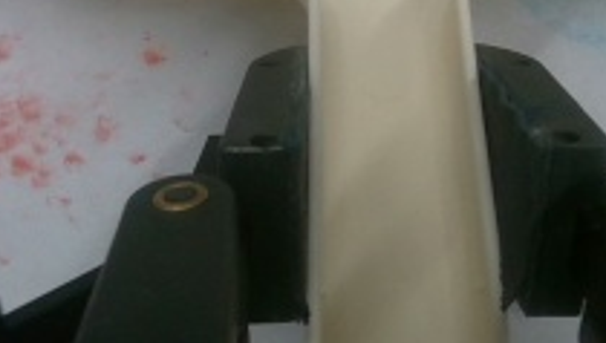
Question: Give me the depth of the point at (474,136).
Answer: 95 millimetres or so.

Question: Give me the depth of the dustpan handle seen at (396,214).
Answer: 101 millimetres or so.

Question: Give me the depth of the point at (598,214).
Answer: 73 millimetres or so.

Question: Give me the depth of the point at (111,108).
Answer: 131 millimetres or so.

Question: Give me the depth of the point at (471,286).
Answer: 97 millimetres or so.

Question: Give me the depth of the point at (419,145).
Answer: 103 millimetres or so.

